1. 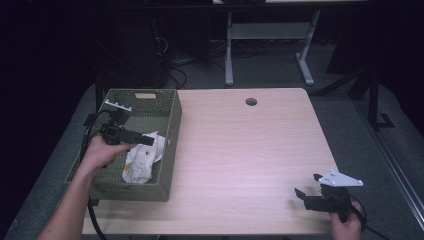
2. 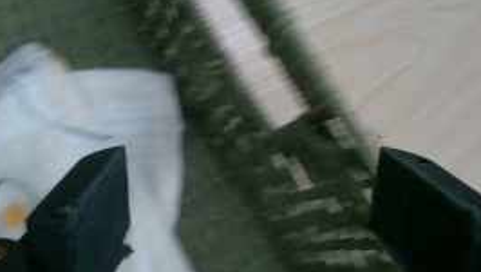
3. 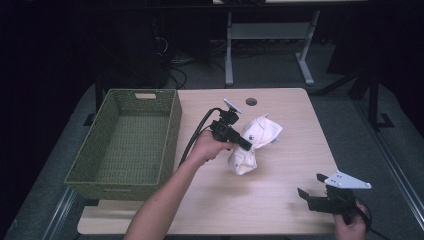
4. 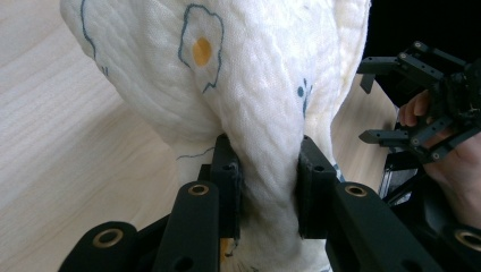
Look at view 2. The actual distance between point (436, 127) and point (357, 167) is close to 0.221 m.
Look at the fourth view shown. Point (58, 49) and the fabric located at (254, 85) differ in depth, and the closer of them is the fabric located at (254, 85).
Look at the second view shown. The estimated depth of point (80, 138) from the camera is 0.192 m.
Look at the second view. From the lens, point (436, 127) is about 0.341 m away.
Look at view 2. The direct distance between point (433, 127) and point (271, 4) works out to 0.243 m.
